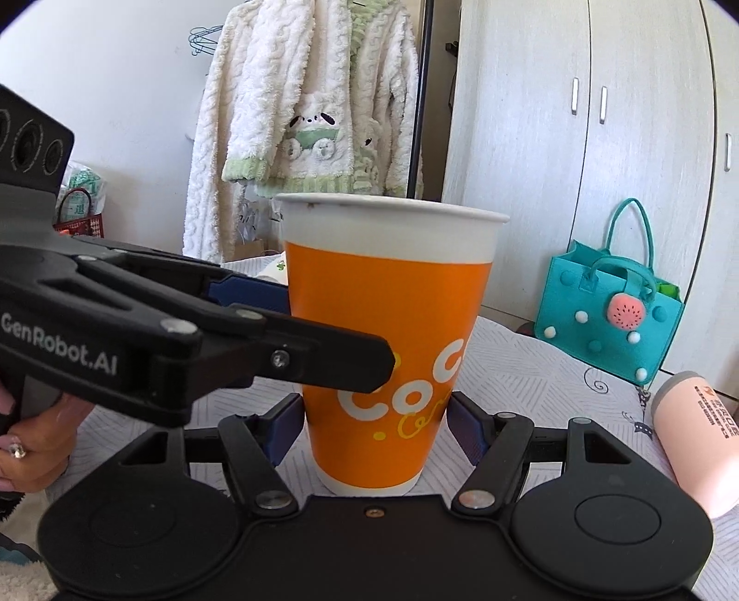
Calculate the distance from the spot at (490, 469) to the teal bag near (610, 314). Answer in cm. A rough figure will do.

62

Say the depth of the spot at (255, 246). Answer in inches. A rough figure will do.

55

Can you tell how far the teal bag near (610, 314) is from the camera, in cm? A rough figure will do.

52

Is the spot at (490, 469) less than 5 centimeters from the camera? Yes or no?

No.

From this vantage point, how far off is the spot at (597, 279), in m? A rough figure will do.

0.54

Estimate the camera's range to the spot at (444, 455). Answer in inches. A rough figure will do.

7

